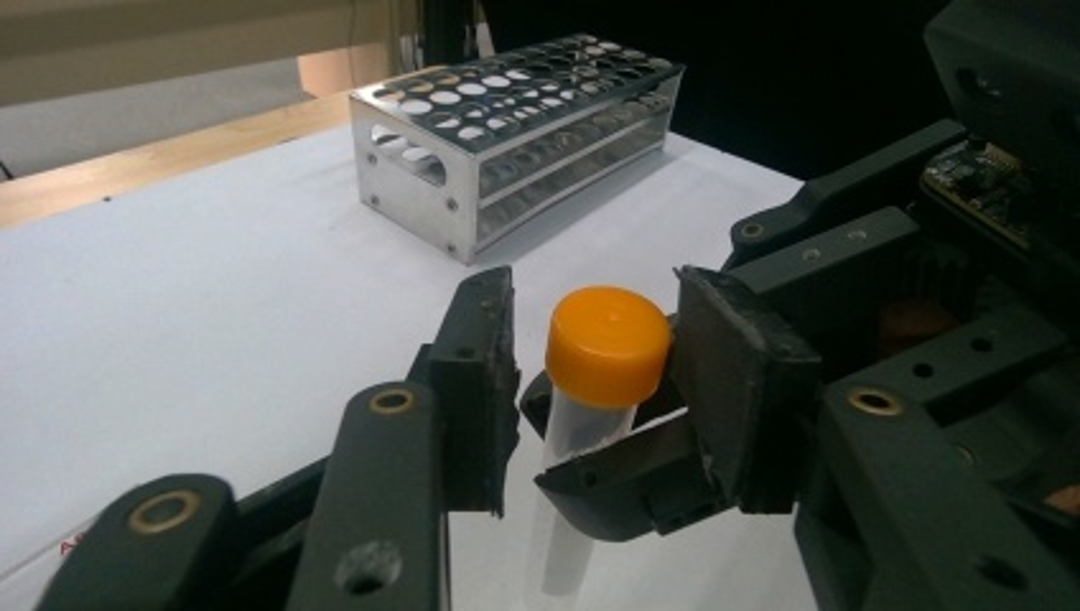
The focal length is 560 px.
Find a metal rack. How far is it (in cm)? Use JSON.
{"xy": [510, 126], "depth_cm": 31.5}
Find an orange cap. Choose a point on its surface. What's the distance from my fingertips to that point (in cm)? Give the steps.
Where the fingertips would meet: pixel (588, 315), depth ~ 11.2 cm
Orange cap: pixel (610, 344), depth ~ 9.2 cm
Forward = object depth - fingertip depth = 9.2 - 11.2 = -2.0 cm
Right of the fingertips ~ 0.2 cm
Down from the fingertips ~ 0.5 cm
Total distance = sqrt(forward**2 + right**2 + down**2) = sqrt((-2.0)**2 + 0.2**2 + 0.5**2) = 2.1 cm
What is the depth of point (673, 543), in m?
0.215
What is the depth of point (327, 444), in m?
0.233
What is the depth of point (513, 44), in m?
1.417
